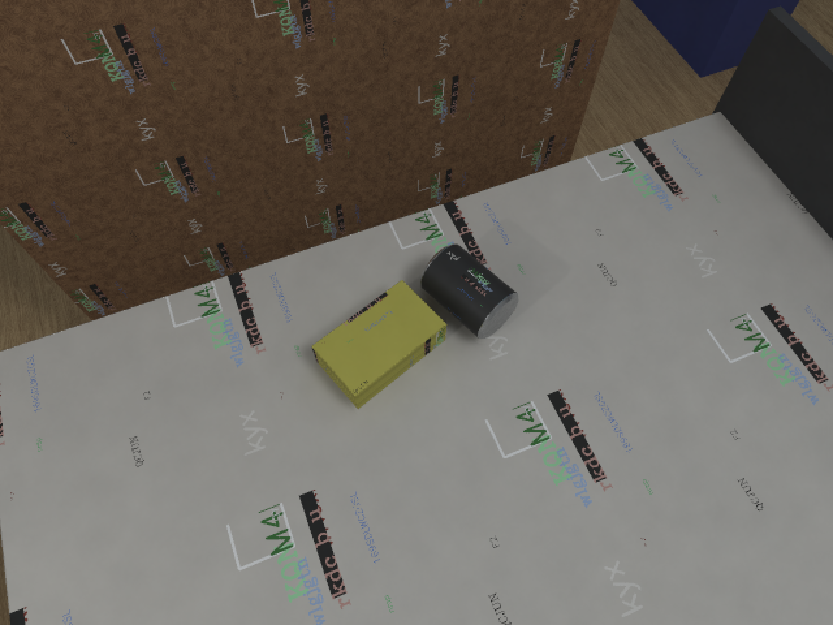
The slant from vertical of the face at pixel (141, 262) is 0 degrees.
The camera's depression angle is 61 degrees.
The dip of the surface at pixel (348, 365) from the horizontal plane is 0 degrees.
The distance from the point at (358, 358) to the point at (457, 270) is 16 centimetres.
